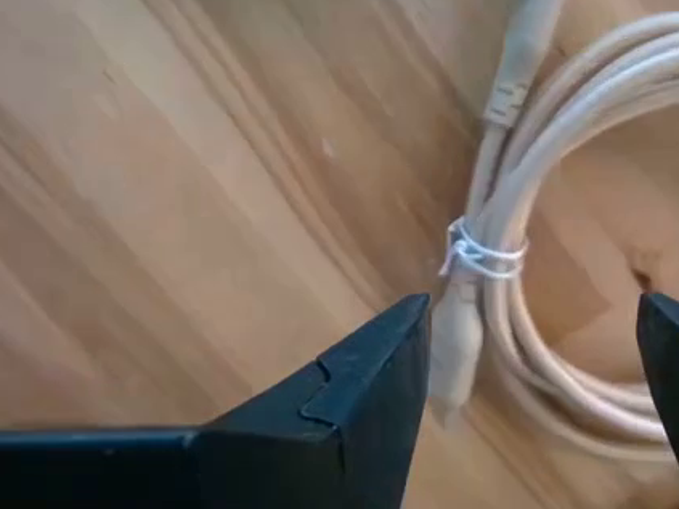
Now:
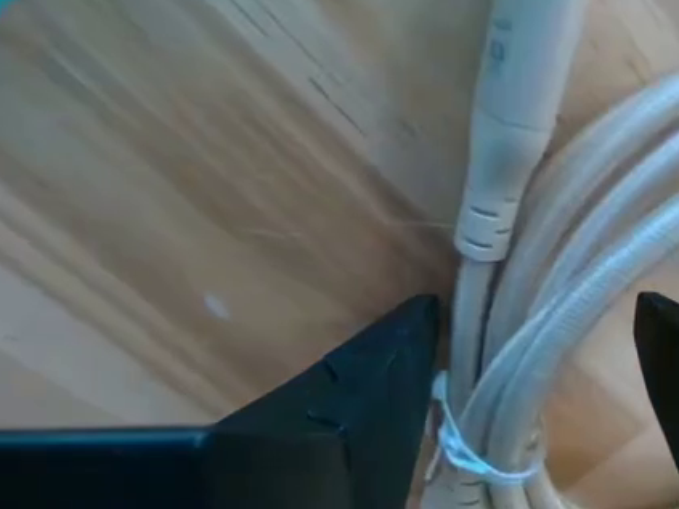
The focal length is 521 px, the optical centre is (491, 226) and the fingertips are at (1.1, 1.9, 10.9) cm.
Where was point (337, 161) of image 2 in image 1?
[423, 63]
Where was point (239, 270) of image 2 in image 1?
[348, 126]
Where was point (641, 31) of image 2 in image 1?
[617, 3]
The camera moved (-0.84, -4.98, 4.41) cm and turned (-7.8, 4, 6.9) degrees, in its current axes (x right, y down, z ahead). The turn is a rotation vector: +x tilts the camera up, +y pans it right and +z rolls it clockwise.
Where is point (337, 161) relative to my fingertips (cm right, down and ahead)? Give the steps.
In image 1: (423, 63)
Lens distortion: small
With the camera's turn undone = (423, 63) rotated by (7.8, -4, -6.9) degrees = (356, -9)
Shift in y = -9 − 161 = -170 px
Pixels from centre = -9 − 226 = -235 px
Depth = (focal length × move down − pixels from centre × move ahead) ÷ shift = (521 × (-4.98) − (-235) × 4.41) ÷ (-170) = (-2594.58 − (-1036.35)) ÷ (-170) = -1558.23 ÷ (-170) = 9.2 cm
Right of the camera = (x − centre x) × depth ÷ focal length = (337 − 491) × 9.2 ÷ 521 = -2.7 cm
Down from the camera = (y − centre y) × depth ÷ focal length = (161 − 226) × 9.2 ÷ 521 = -1.1 cm
From the fingertips = (right, down, depth) − fingertips = (-2.7, -1.1, 9.2) − (1.1, 1.9, 10.9) = (-3.8, -3.0, -1.7) cm
Is that point where the fingertips would close? no
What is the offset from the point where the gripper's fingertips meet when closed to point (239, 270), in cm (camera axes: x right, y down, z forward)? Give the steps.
In image 1: (348, 126)
Lens distortion: small
With the camera's turn undone = (348, 126) rotated by (7.8, -4, -6.9) degrees = (286, 68)
Shift in y = 68 − 270 = -202 px
Pixels from centre = 68 − 226 = -158 px
Depth = (focal length × move down − pixels from centre × move ahead) ÷ shift = (521 × (-4.98) − (-158) × 4.41) ÷ (-202) = (-2594.58 − (-696.78)) ÷ (-202) = -1897.8 ÷ (-202) = 9.4 cm
Right of the camera = (x − centre x) × depth ÷ focal length = (239 − 491) × 9.4 ÷ 521 = -4.5 cm
Down from the camera = (y − centre y) × depth ÷ focal length = (270 − 226) × 9.4 ÷ 521 = 0.8 cm
From the fingertips = (right, down, depth) − fingertips = (-4.5, 0.8, 9.4) − (1.1, 1.9, 10.9) = (-5.6, -1.1, -1.5) cm
Is that point where the fingertips would close? no
